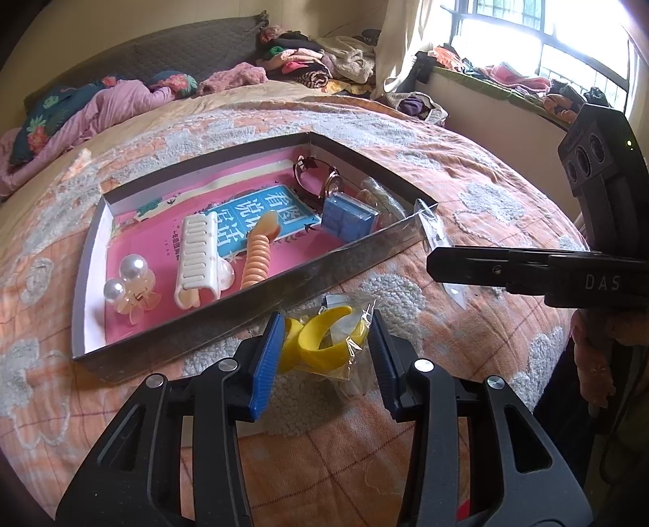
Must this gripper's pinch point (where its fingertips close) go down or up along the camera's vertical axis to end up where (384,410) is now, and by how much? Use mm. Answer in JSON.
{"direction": "down", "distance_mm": 55}

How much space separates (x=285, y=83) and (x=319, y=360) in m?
1.43

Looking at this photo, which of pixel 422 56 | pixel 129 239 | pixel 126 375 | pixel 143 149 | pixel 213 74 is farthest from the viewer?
pixel 422 56

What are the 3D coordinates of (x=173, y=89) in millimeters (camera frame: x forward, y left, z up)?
(972, 843, 951)

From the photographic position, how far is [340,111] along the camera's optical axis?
1.923 feet

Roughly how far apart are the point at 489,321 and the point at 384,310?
0.295ft

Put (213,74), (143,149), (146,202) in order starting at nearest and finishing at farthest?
1. (146,202)
2. (143,149)
3. (213,74)

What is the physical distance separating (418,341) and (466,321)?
46 mm

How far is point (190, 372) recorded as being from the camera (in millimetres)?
128

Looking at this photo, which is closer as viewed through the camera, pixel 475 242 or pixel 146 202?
pixel 475 242

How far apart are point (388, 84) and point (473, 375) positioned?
5.897ft

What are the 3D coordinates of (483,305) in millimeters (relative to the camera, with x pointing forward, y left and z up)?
(175, -132, -39)

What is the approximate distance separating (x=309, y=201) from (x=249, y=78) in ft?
4.40

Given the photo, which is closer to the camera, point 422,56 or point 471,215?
point 471,215

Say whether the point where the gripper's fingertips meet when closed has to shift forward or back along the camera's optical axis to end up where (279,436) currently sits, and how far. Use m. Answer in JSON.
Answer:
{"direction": "back", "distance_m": 0.020}

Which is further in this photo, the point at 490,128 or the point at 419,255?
the point at 490,128

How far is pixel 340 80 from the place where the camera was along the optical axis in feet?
4.59

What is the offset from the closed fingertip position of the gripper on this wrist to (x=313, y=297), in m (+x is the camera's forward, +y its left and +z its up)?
(0.044, 0.007, 0.008)

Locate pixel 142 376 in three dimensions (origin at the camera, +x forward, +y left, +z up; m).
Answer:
(0.118, 0.119, -0.077)

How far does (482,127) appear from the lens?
4.046 ft

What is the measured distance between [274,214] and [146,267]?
0.353ft

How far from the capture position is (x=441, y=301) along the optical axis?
18.2 cm

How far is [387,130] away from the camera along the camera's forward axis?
0.47 metres

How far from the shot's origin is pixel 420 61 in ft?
4.40

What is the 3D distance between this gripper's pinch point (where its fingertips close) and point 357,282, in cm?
6.8

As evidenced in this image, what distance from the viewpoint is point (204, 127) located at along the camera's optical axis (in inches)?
19.55

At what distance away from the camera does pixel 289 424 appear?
0.12 meters
